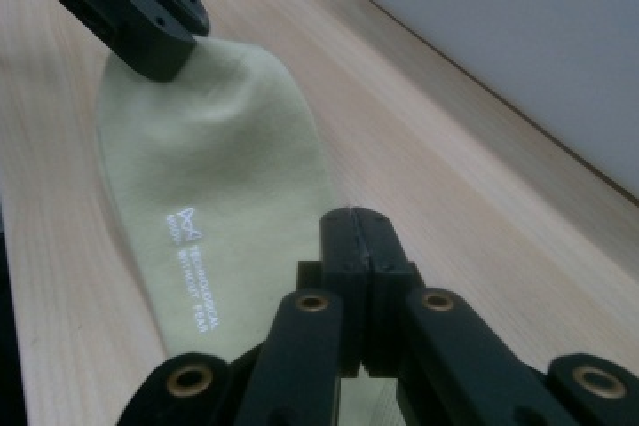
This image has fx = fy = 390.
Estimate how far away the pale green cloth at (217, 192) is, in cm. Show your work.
Real span ~ 8.7 cm
Opposite edges: (121, 225), (322, 158)
Span in the image = sqrt((322 - 121)**2 + (225 - 158)**2) = 212 px
Depth = focal length * real span / span in the image = 390 * 8.7 / 212 = 16.0 cm
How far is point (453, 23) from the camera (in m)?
0.209
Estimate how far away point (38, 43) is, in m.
0.256
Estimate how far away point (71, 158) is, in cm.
19.5
